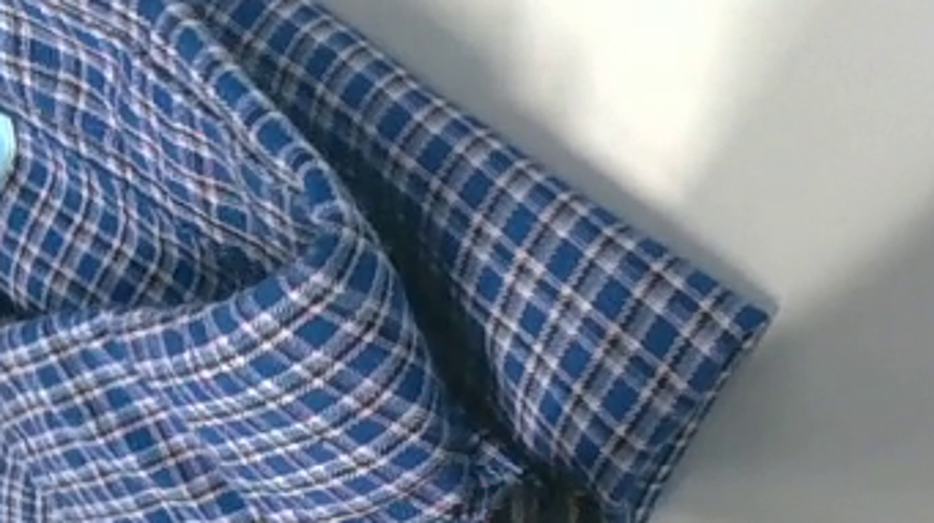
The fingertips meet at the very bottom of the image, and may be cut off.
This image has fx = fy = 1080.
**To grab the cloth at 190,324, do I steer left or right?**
left

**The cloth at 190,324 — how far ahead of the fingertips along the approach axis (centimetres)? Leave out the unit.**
2.5

